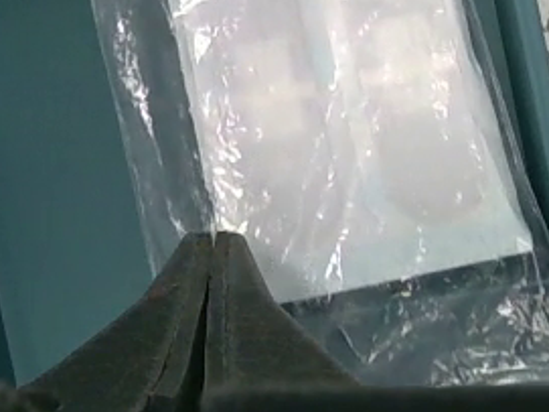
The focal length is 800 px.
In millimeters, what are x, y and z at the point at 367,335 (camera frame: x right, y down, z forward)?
(20, 28, 180)

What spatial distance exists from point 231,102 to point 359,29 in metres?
0.034

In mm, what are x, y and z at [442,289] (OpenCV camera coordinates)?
(37, 18, 177)

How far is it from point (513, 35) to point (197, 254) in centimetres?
9.2

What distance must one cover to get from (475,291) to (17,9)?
5.48 inches

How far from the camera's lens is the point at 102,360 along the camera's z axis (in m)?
0.089

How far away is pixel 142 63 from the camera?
0.644 ft

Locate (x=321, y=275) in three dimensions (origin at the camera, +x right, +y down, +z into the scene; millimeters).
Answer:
(10, 15, 178)

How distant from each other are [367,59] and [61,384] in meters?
0.119

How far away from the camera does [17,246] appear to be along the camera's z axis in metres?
0.221

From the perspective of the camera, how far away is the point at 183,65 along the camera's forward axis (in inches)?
7.28

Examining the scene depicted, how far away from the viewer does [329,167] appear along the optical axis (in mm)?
179

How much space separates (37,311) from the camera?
22.2cm

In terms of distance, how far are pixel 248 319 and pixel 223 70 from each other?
94 mm

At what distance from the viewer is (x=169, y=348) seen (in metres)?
0.092

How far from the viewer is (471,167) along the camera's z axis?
17.8 cm

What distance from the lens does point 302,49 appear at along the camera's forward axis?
181 millimetres

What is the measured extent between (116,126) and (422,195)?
84mm
